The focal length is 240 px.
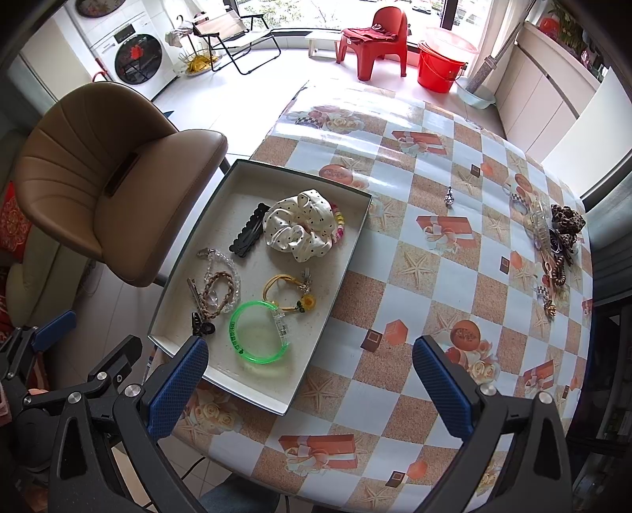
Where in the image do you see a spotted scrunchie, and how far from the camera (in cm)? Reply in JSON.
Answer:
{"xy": [298, 231], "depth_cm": 28.4}

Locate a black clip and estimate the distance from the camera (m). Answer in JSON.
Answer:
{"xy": [247, 236], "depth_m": 0.322}

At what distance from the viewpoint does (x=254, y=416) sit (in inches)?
10.30

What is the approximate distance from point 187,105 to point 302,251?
5.928 feet

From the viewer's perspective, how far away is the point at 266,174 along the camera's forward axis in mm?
340

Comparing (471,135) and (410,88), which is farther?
(410,88)

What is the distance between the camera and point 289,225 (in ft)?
1.00

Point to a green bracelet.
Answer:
(257,332)

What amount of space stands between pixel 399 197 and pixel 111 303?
1.34 metres

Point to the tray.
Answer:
(354, 231)

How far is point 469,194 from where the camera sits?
329 millimetres

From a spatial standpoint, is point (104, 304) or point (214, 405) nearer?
point (214, 405)

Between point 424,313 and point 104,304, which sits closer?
point 424,313

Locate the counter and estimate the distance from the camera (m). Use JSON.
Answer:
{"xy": [435, 276], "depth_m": 0.298}

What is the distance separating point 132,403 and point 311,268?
263 mm

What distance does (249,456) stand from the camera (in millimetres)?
240

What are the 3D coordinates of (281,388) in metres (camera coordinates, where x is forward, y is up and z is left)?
(0.272, -0.147, 0.035)

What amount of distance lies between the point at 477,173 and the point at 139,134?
938 mm

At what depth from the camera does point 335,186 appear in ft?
1.02

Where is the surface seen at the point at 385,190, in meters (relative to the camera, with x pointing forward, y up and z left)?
(0.339, 0.119, -0.114)

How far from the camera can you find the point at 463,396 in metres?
0.07

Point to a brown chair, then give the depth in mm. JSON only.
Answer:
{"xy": [119, 197], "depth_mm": 545}

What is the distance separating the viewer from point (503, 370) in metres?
0.25
